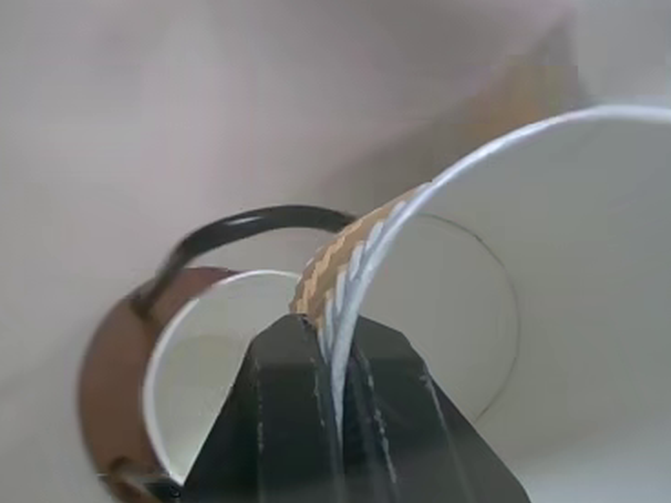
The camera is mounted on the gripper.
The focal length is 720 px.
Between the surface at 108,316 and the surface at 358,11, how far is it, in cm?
My estimate is 19.8 cm.

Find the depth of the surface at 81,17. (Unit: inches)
Depth: 12.1 in.

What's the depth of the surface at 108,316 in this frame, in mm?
279 mm or so.

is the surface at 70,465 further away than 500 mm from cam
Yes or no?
No.

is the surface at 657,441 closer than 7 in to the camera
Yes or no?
Yes.

